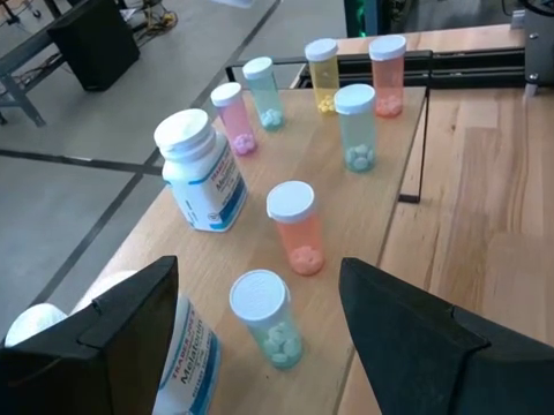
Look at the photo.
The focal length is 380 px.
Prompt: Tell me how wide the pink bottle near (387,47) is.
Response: 2.3 centimeters

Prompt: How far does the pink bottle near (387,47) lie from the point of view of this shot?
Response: 28.2 centimeters

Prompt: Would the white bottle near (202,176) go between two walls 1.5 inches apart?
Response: no

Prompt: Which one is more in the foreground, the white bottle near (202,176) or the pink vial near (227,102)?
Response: the white bottle

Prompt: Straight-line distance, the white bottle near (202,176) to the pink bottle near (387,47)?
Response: 17.4 centimeters

